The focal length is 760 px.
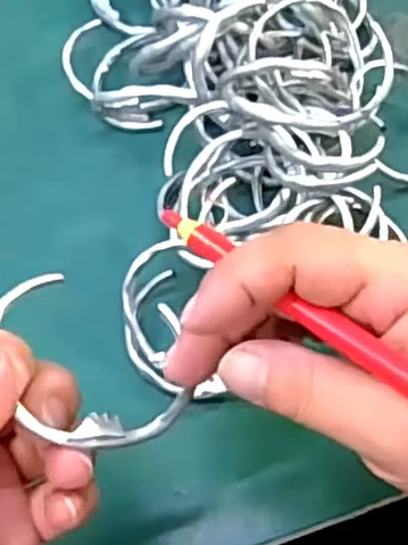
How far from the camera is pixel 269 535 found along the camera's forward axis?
0.31 m

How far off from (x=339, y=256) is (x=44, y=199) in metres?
0.22

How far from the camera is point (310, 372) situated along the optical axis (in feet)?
0.71

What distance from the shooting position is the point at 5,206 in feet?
1.29

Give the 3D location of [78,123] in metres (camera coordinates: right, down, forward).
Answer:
(-0.064, -0.078, 0.405)

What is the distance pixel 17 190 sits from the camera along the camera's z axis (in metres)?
0.40

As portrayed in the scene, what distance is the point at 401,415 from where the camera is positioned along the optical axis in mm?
203

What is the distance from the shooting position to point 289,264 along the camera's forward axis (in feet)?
0.68

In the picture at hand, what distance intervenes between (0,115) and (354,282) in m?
0.27

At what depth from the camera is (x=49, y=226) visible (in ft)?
1.26

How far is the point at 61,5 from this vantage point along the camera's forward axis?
0.44 metres

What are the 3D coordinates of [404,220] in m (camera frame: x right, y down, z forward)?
(0.099, -0.026, 0.364)

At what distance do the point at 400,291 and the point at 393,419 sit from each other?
35 millimetres

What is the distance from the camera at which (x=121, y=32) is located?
42.3 centimetres

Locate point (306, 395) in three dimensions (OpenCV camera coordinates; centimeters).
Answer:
(2.9, 3.5, 21.4)
